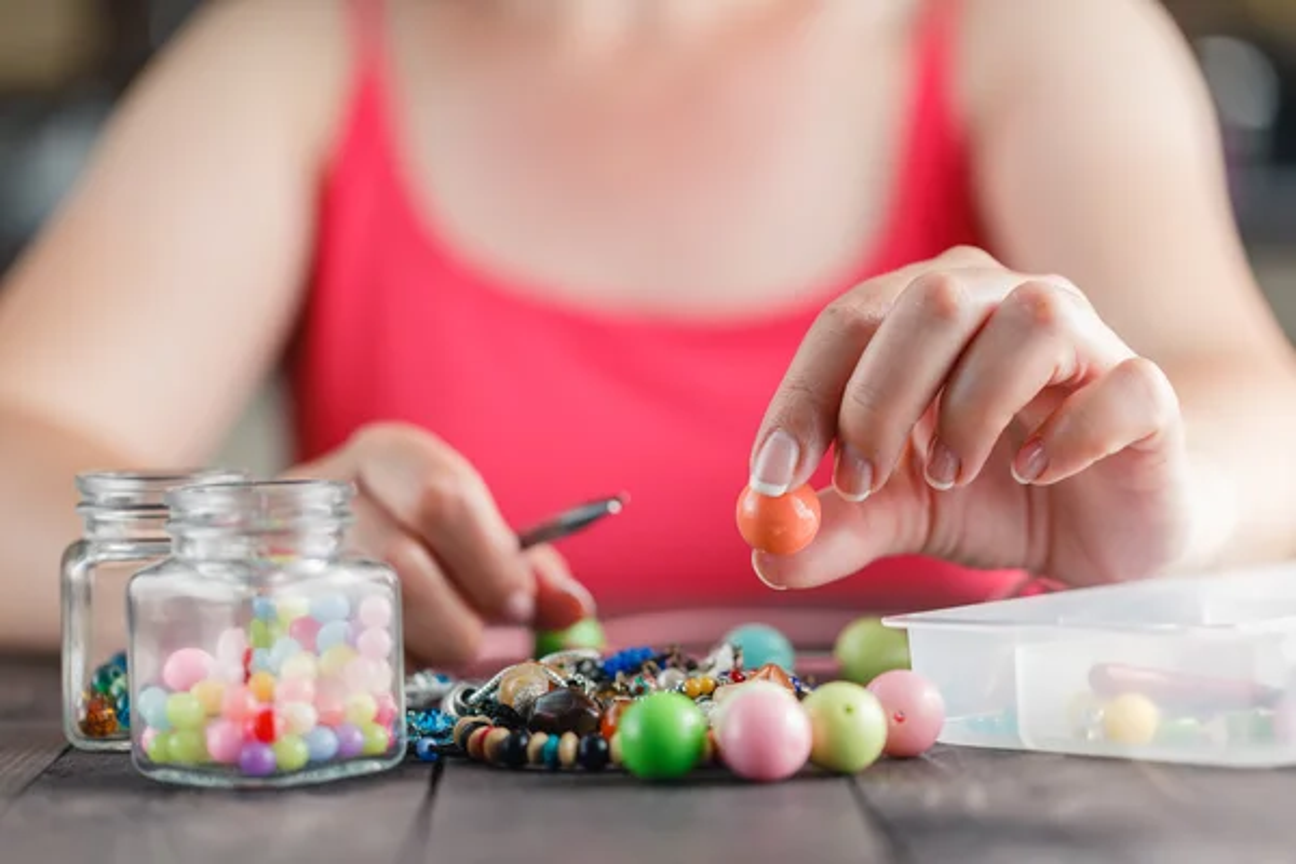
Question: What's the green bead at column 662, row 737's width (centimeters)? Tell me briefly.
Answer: roughly 2.0 cm

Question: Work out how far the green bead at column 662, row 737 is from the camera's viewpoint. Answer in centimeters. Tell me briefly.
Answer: 50.8 cm or so.

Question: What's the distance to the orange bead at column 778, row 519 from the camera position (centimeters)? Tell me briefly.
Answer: Approximately 56.3 cm.

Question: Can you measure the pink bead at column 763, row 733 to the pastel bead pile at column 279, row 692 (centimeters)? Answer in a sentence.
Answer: My estimate is 10.3 cm.

